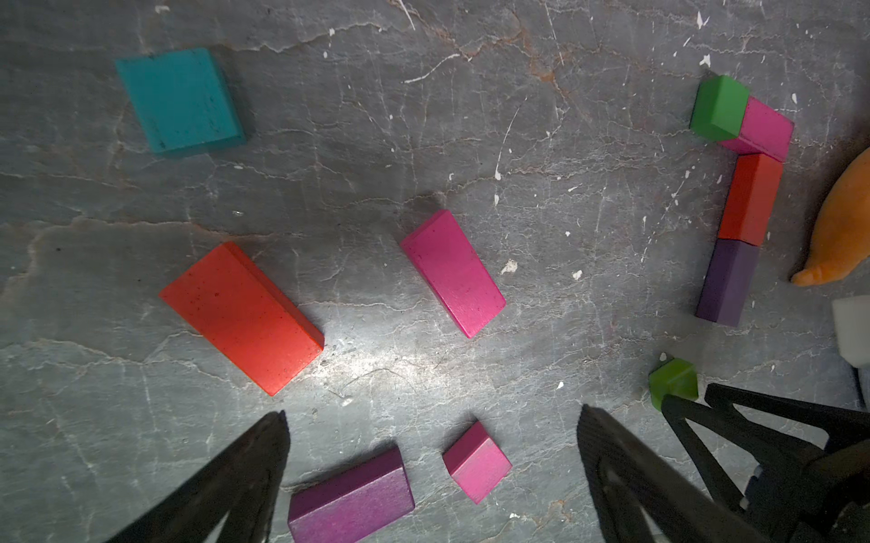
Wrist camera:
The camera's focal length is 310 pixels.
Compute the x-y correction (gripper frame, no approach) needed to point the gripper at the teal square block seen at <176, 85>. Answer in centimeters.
The sideways and vertical offset from the gripper's axis to the teal square block seen at <176, 85> is 9.4 cm to the left and 9.1 cm up.
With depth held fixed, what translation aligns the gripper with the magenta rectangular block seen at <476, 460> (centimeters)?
The planar move that aligns the end effector with the magenta rectangular block seen at <476, 460> is 2.4 cm to the right and 8.8 cm down.
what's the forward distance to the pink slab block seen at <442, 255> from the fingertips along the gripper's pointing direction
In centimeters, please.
The along-axis distance from the fingertips to the pink slab block seen at <442, 255> works out to 7.5 cm.
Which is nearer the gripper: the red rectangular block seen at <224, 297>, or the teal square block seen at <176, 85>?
Given the red rectangular block seen at <224, 297> and the teal square block seen at <176, 85>, the closer one to the gripper is the red rectangular block.
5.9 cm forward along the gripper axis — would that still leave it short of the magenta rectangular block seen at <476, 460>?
no
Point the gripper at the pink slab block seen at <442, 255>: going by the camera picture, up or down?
To line up on the pink slab block seen at <442, 255>, the camera view shows the gripper should go up.
